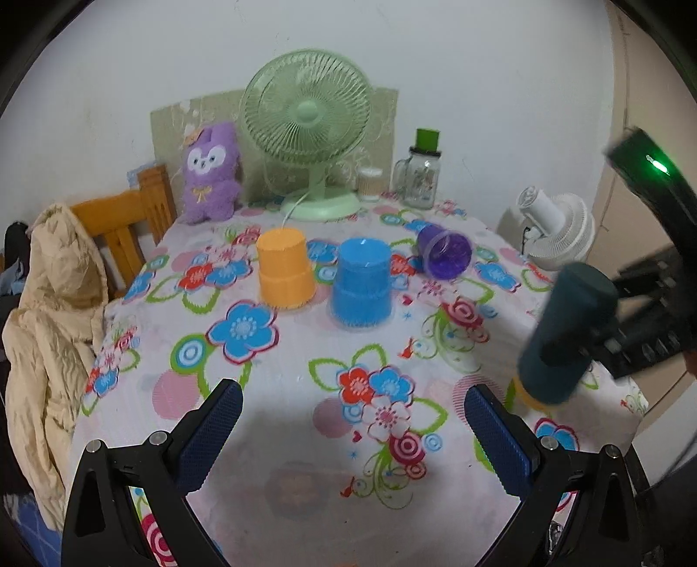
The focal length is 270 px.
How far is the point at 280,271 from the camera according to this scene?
26.7 cm

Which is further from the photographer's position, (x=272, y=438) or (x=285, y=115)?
(x=285, y=115)

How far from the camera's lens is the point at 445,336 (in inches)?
11.02

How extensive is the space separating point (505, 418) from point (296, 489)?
0.16 m

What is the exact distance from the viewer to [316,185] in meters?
0.51

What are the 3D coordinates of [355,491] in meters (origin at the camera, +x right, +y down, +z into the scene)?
(0.003, 0.135, 0.160)

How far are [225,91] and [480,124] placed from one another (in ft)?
2.22

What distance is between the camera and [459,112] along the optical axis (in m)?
0.55

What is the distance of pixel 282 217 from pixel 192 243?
0.612ft

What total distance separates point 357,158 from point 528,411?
2.052 feet

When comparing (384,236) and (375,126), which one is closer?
(384,236)

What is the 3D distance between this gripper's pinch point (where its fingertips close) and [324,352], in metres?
0.13

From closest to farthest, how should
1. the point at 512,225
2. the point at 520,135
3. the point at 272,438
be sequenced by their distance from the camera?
the point at 272,438 → the point at 520,135 → the point at 512,225

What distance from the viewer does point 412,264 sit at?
38.6cm

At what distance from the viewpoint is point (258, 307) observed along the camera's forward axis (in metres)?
0.30

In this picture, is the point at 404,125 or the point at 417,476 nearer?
the point at 417,476

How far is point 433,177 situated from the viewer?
0.52 meters

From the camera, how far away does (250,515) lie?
0.14 m

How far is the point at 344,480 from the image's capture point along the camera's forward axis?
0.547ft

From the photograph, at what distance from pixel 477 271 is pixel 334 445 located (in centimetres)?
33.1

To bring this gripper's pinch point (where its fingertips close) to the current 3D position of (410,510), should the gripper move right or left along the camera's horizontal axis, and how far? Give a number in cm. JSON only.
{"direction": "right", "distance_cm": 4.2}

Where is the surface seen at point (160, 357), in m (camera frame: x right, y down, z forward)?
(-0.211, 0.058, 0.237)

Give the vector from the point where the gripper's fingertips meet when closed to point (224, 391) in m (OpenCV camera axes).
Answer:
(-0.051, 0.000, -0.035)

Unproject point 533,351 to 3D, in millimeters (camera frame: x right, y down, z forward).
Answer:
(134, 34, 163)

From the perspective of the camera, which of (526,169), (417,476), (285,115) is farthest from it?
(526,169)

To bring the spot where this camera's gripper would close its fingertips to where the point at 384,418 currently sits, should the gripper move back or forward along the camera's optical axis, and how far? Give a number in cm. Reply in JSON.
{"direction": "forward", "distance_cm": 7.8}

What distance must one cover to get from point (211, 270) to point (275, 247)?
0.562 ft
